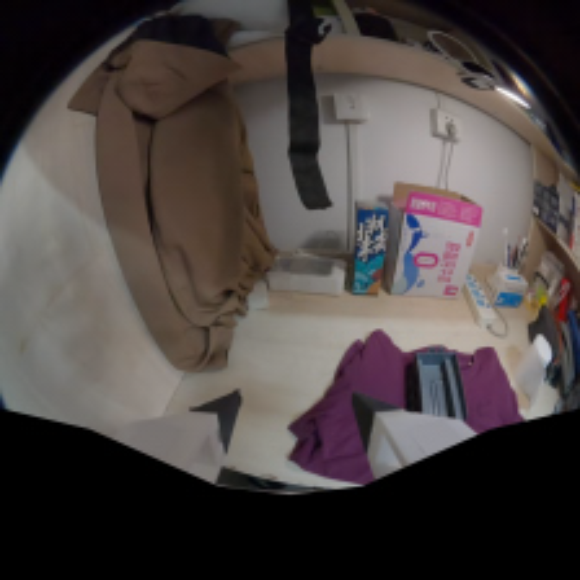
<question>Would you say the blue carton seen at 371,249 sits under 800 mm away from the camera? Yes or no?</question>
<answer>Yes.</answer>
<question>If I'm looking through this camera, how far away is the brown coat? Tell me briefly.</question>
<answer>Around 269 mm.</answer>
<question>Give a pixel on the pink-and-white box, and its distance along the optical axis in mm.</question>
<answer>433,242, 446 mm</answer>
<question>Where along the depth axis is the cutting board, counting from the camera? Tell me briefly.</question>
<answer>I don't see a cutting board.</answer>
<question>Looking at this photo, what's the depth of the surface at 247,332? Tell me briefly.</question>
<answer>507 mm, roughly.</answer>
